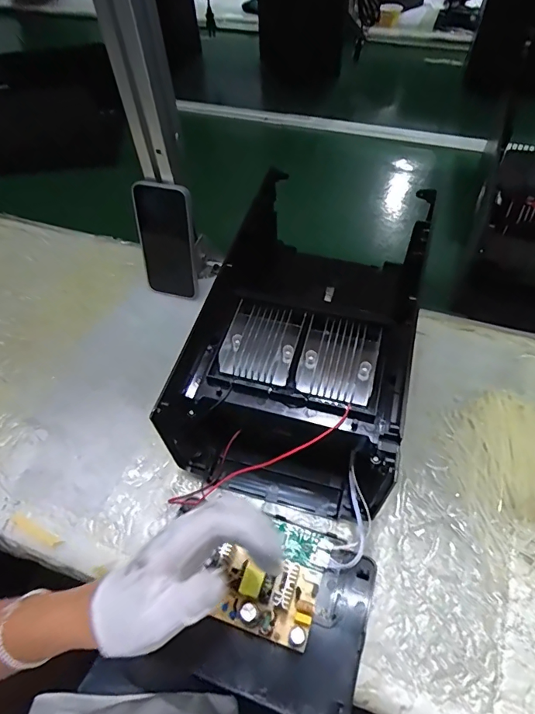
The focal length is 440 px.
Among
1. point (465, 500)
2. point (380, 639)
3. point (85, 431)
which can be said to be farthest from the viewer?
point (85, 431)

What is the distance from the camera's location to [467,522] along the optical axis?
1.364 ft

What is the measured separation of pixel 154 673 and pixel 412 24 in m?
1.468

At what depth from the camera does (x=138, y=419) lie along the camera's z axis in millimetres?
493

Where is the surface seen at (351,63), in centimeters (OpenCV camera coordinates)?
(19.5, -68.0, 101.4)

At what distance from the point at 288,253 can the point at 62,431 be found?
1.188ft

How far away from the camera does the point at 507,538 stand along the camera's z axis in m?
0.405

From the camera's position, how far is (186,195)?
524 mm

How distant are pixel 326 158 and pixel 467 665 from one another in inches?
34.25

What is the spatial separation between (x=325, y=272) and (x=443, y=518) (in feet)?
1.124

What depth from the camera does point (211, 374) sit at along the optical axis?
0.408m

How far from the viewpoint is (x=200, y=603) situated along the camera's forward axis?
245 millimetres

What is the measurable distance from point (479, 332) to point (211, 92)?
1035mm

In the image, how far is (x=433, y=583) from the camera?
1.276 feet

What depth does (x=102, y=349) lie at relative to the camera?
1.807 feet

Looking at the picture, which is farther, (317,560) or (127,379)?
(127,379)

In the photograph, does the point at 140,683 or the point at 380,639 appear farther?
the point at 140,683

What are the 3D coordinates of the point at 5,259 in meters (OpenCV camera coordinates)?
(-0.417, -0.155, 0.697)

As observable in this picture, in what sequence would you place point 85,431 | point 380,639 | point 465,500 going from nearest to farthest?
point 380,639 → point 465,500 → point 85,431

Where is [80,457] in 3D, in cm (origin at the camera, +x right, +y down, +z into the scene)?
(-20.5, 11.0, 47.8)

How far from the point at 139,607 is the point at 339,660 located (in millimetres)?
182

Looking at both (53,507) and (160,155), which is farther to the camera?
(160,155)

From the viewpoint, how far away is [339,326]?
0.414 meters
